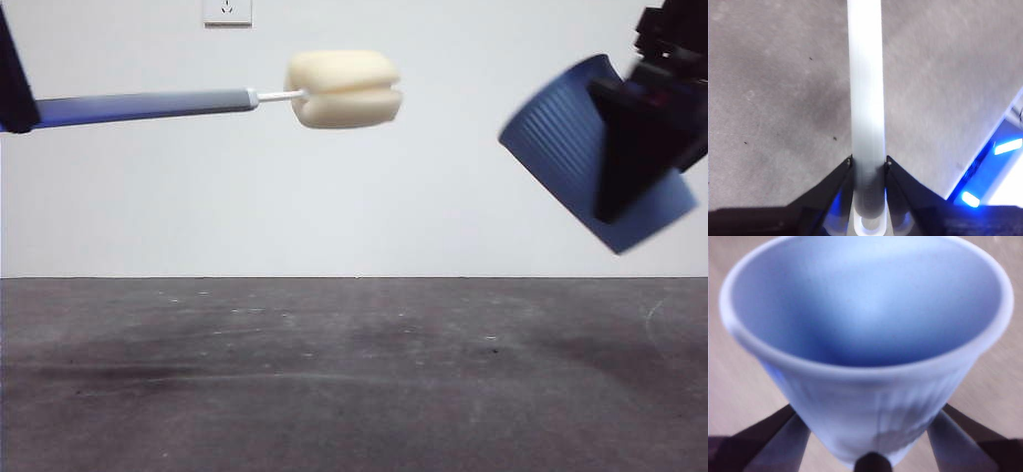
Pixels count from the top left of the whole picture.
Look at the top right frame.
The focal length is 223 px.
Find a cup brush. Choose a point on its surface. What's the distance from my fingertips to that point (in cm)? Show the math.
Where the fingertips would meet: at (868, 163), depth ≈ 13.3 cm
Cup brush: at (865, 98), depth ≈ 11.1 cm
Forward = object depth − fingertip depth = 11.1 − 13.3 = -2.2 cm
Right of the fingertips ≈ -0.2 cm
Down from the fingertips ≈ -3.7 cm
Distance = √(forward² + right² + down²) = √((-2.2)² + (-0.2)² + (-3.7)²) = 4.3 cm
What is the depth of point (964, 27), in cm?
29.8
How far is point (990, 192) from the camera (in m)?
0.271
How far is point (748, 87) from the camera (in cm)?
31.6
